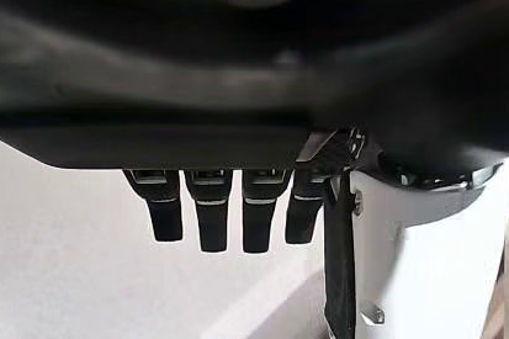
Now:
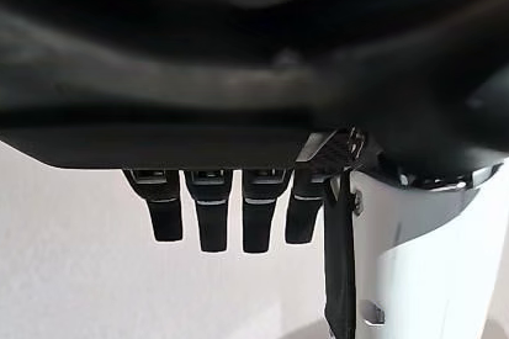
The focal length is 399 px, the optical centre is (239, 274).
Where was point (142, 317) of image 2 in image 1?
[168, 272]
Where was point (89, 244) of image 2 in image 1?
[105, 207]
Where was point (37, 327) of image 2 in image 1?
[68, 293]
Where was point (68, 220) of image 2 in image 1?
[81, 185]
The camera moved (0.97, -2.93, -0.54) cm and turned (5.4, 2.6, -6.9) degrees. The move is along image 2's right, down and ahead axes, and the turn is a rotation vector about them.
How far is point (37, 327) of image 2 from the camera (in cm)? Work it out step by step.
Same point in image 1: (68, 293)
Lens distortion: small
Corrected for the turn = (68, 293) rotated by (-5.4, -2.6, 6.9) degrees = (42, 309)
Parallax in y = 309 - 327 = -18 px
Pixels from centre = 309 - 274 = 35 px
Depth = (focal length × move down - pixels from centre × move ahead) / parallax = (399 × (-2.93) - 35 × (-0.54)) / (-18) = (-1169.07 - (-18.9)) / (-18) = -1150.17 / (-18) = 63.9 cm
